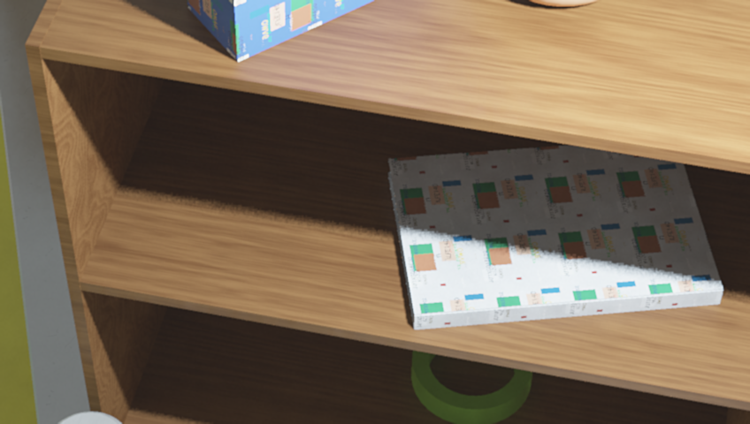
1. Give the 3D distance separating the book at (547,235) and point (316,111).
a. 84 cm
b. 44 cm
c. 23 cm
c
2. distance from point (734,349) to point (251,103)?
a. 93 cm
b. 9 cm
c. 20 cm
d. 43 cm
d
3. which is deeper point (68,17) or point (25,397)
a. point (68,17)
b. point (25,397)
b
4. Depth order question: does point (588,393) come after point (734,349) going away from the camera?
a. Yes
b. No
a
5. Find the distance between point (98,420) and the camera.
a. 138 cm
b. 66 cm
a
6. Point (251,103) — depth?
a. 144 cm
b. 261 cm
a
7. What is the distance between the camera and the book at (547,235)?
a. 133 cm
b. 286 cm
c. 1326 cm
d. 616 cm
a
